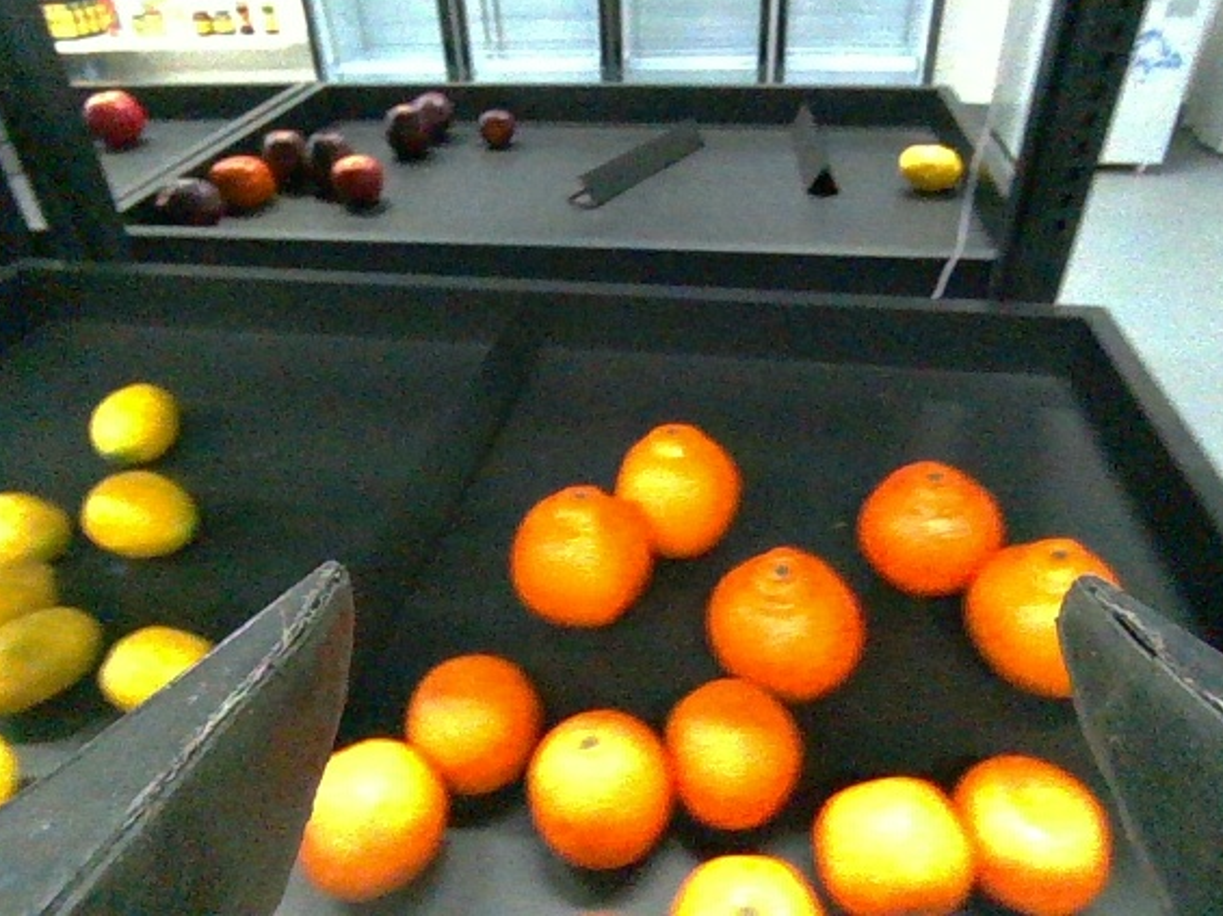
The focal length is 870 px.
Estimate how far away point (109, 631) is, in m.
0.616
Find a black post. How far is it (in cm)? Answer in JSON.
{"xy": [1057, 72], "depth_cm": 76.1}
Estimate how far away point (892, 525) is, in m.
0.606
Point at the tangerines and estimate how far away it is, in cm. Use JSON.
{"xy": [788, 618], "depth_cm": 52.0}
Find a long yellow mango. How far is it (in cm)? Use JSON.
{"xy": [22, 659], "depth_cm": 54.2}
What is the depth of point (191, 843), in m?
0.070
